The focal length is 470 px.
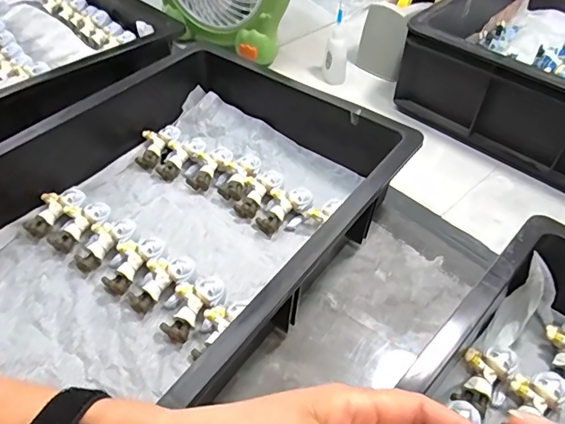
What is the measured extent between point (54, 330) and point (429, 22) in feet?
1.732

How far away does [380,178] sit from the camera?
1.376 feet

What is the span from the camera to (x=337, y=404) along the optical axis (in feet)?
0.670

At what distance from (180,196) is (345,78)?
33.2 cm

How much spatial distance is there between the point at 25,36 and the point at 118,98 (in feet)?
0.943

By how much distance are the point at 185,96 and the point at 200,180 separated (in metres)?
0.143

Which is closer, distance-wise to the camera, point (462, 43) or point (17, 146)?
point (17, 146)

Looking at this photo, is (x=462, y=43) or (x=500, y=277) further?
(x=462, y=43)

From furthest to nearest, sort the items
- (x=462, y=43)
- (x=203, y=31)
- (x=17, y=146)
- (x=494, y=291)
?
(x=203, y=31)
(x=462, y=43)
(x=17, y=146)
(x=494, y=291)

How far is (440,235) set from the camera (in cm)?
49.7

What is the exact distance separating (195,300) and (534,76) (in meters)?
0.420

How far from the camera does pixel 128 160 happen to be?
546 millimetres

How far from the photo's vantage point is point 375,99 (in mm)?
657

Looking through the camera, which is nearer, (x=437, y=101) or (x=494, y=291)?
(x=494, y=291)

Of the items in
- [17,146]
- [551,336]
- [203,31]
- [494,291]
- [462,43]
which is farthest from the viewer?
[203,31]

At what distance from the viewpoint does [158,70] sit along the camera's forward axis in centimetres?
55.2

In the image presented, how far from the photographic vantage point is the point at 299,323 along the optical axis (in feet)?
1.348

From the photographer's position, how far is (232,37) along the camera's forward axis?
2.400 feet

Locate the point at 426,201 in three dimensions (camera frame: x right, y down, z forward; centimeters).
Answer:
(16.1, -1.2, 52.6)

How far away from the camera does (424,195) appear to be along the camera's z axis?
20.85 inches

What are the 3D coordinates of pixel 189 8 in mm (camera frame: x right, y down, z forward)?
(-146, -319, 742)

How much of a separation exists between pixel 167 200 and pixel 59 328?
0.545 feet

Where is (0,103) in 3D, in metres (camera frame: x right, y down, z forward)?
(-0.304, -0.117, 0.509)
